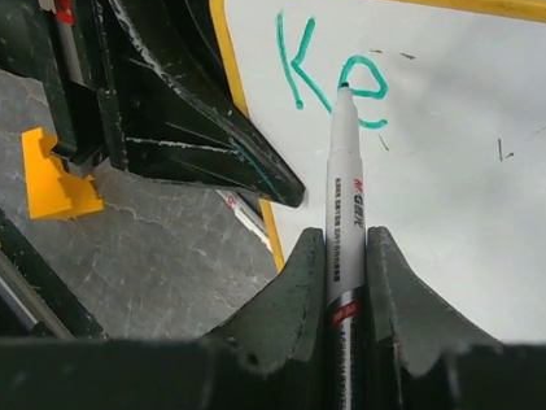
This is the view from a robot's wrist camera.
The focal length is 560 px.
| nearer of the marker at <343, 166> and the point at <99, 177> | the marker at <343, 166> |
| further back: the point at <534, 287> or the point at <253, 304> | the point at <534, 287> |
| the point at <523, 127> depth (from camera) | 172 mm |
